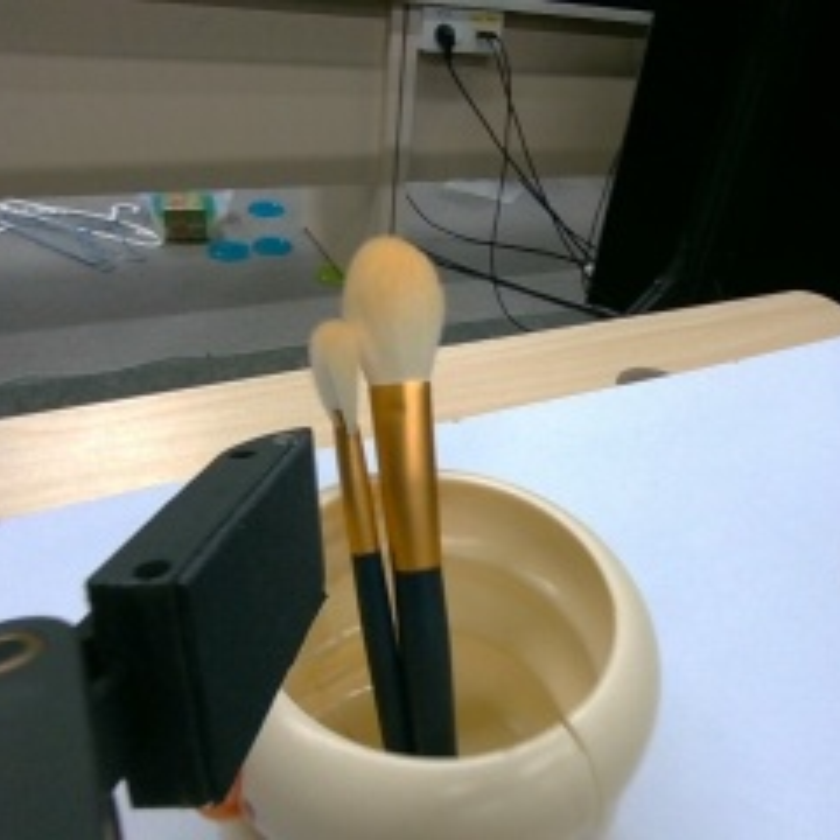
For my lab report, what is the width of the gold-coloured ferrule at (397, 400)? 1.3 centimetres
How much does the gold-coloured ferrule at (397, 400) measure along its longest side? 4.4 centimetres
